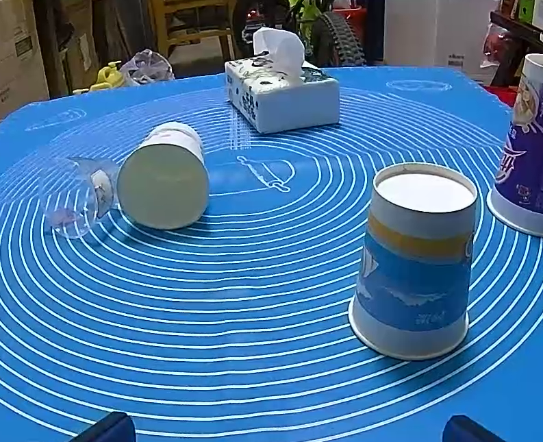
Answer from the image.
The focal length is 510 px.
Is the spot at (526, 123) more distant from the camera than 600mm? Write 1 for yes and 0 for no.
0
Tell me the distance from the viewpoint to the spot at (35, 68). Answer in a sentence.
The camera is 1226mm from the spot at (35, 68).
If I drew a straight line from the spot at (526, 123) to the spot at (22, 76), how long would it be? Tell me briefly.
About 1202mm apart.
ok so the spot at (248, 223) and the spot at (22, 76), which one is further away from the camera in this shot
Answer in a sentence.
The spot at (22, 76) lies farther out.
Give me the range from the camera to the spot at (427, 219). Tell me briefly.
218mm or so.
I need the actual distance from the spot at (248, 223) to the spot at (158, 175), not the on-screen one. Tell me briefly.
About 73mm.
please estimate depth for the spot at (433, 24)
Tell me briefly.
Roughly 1493mm.
